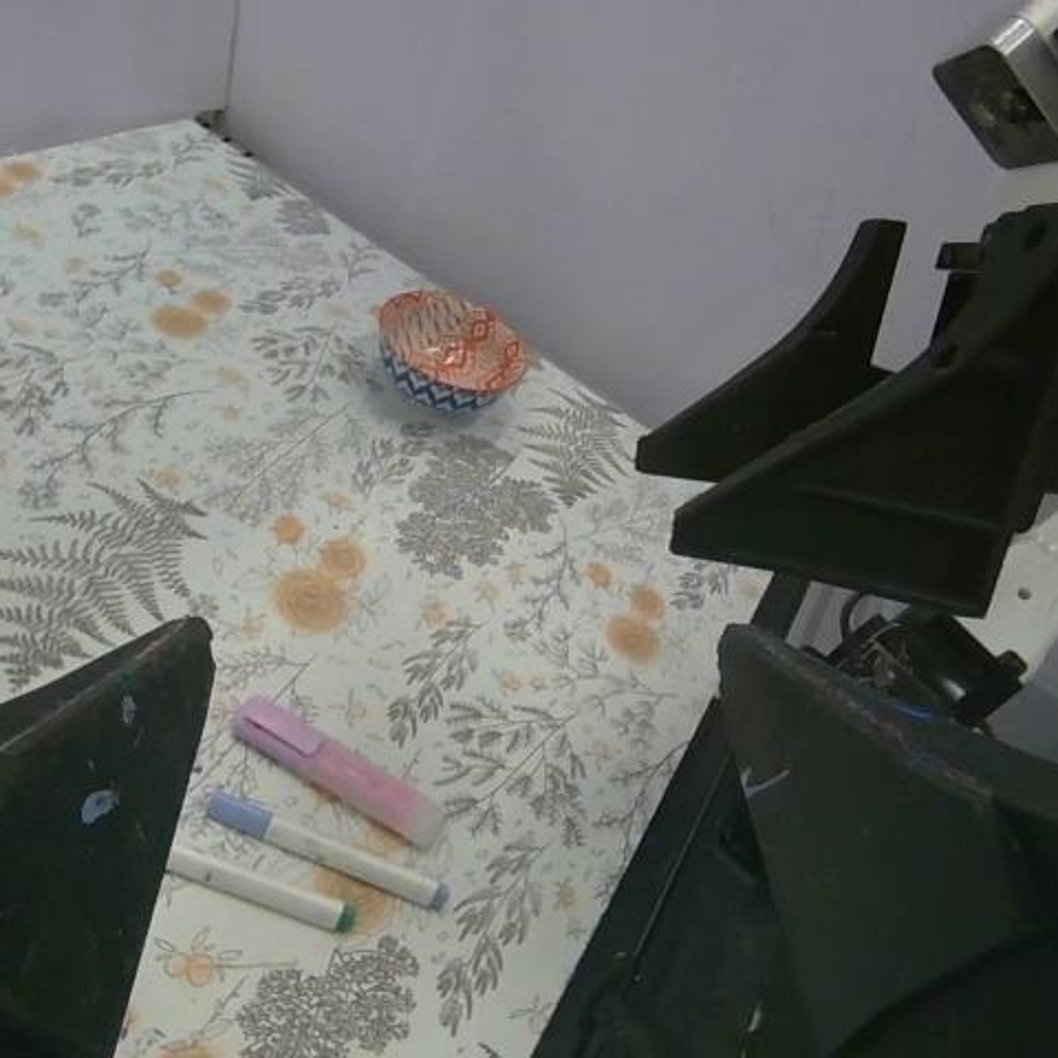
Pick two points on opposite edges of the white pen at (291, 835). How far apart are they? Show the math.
Actual size ≈ 12.3 cm
Edge pixels: (208, 800), (445, 901)
Apparent size = √((445 - 208)² + (901 - 800)²) = 258 px
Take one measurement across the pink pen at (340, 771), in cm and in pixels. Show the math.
Actual size ≈ 11.6 cm
Edge pixels: (241, 711), (439, 832)
Apparent size = √((439 - 241)² + (832 - 711)²) = 232 px
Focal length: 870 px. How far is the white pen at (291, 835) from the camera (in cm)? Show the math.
Distance = focal length × actual size / apparent size = 870 × 12.3 / 258 = 41.5 cm
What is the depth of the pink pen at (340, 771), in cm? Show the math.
Distance = focal length × actual size / apparent size = 870 × 11.6 / 232 = 43.5 cm
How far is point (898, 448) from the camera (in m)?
0.219
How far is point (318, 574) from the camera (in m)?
0.529
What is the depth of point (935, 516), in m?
0.221
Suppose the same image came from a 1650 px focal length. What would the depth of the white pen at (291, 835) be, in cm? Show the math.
Distance = focal length × actual size / apparent size = 1650 × 12.3 / 258 = 78.7 cm
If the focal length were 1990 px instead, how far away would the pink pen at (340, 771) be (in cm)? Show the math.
Distance = focal length × actual size / apparent size = 1990 × 11.6 / 232 = 99.5 cm
